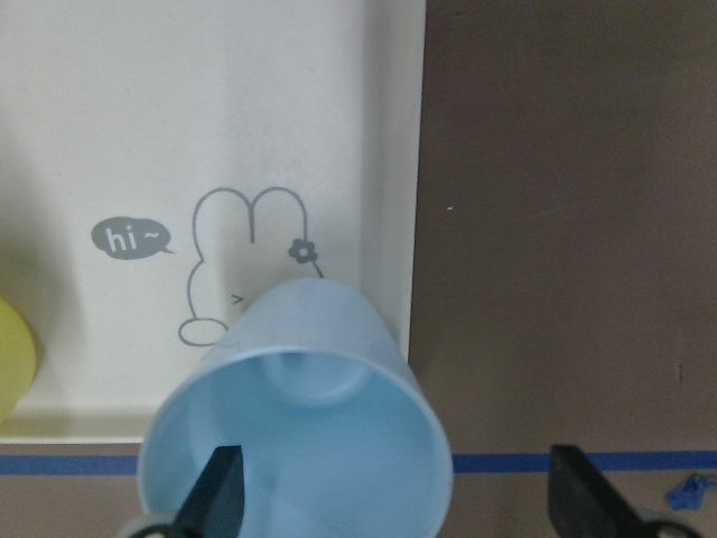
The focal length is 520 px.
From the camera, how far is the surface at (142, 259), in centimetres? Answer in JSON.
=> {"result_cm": 19.5}
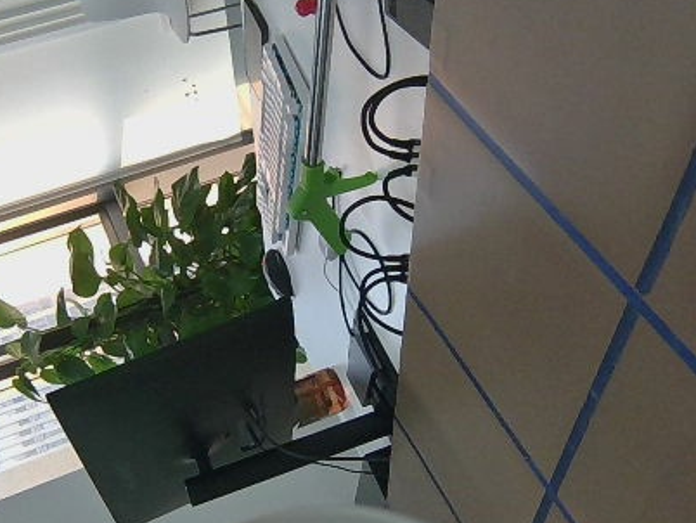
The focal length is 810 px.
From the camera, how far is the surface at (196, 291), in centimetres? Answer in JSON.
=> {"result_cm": 303.2}
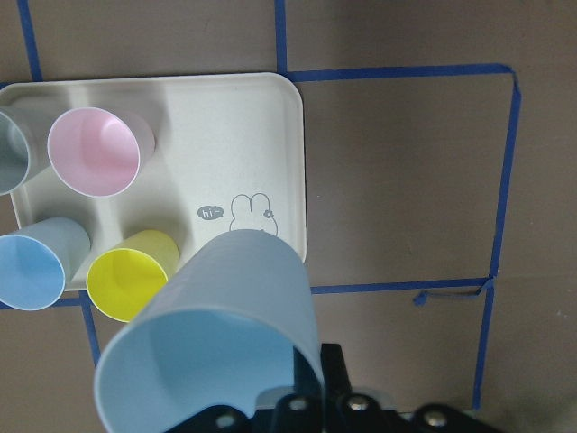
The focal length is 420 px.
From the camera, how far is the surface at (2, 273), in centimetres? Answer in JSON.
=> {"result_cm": 39.0}
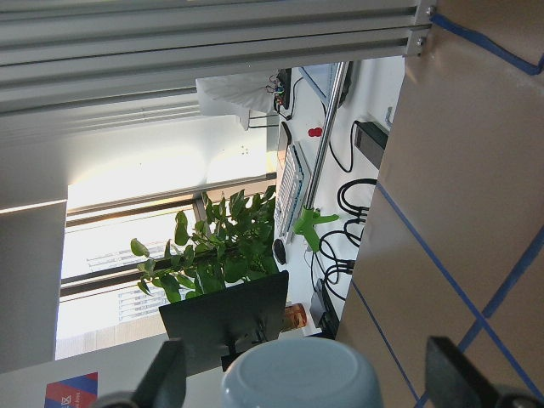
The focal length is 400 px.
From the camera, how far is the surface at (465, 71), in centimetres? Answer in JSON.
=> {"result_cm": 38.1}
